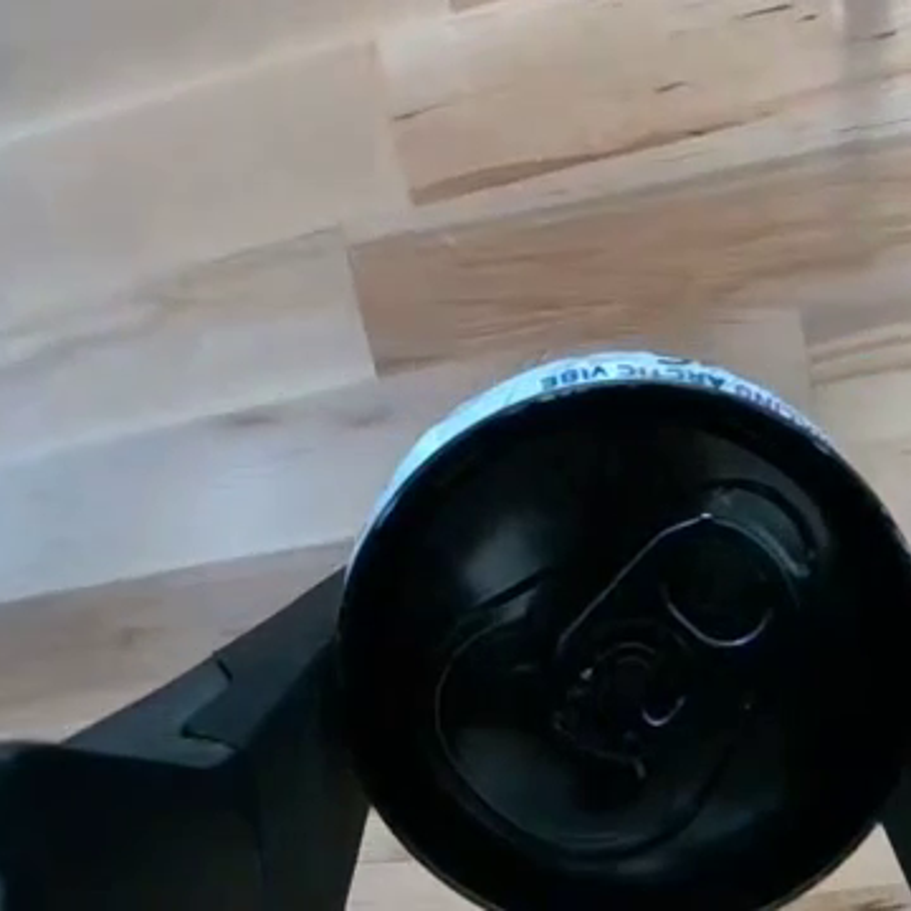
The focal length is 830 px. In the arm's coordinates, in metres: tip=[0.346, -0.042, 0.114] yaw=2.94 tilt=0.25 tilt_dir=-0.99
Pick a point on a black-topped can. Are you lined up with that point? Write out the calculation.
Black-topped can: at (631, 644)
Spot straight below the gripper: (637, 596)
Error right in the image ≈ 0.002 m
Error up in the image ≈ 0.004 m
Image right, in the arm's axes = (cos(yaw), sin(yaw)) = (cos(2.94), sin(2.94)) = (-0.980, 0.200)
Image up, in the arm's axes = (-sin(yaw), cos(yaw)) = (-0.200, -0.980)
Move = error right × image right + error up × image up = 0.002 × (-0.980, 0.200) + 0.004 × (-0.200, -0.980) = (-0.003, -0.004) m
New position = tip + move = (0.346, -0.042) + (-0.003, -0.004) = (0.343, -0.046) m
Distance to move = √((-0.003)² + (-0.004)²) = 0.005 m
Lined up (within 0.02 m)? 0.005 < 0.02, so yes
